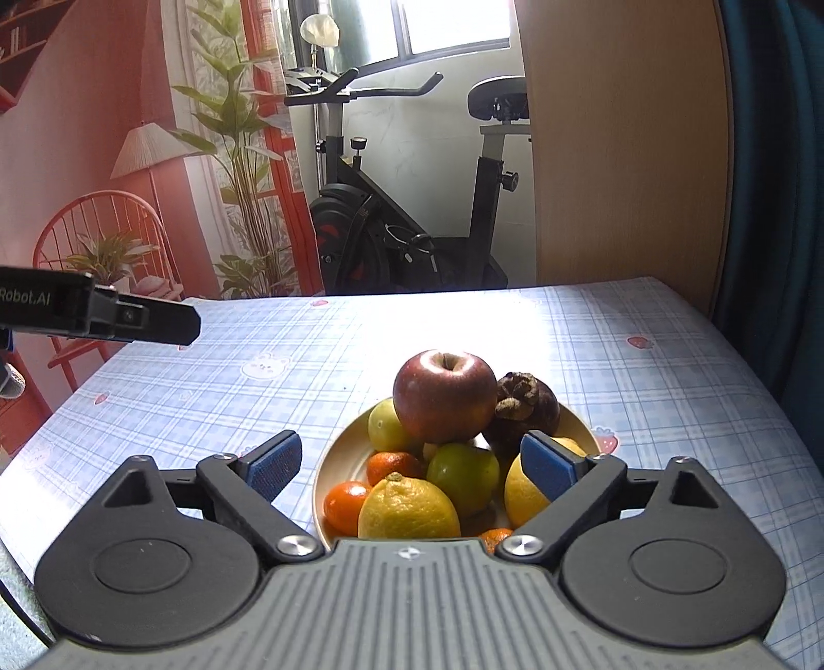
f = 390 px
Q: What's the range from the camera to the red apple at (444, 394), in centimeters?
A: 23.5 centimeters
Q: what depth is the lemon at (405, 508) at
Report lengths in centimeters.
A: 18.4 centimeters
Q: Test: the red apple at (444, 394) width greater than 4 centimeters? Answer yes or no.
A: yes
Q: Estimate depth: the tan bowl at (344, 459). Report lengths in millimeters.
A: 290 millimeters
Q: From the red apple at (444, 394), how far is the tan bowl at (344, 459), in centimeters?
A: 10.9 centimeters
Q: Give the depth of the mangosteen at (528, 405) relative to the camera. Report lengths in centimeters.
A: 25.4 centimeters
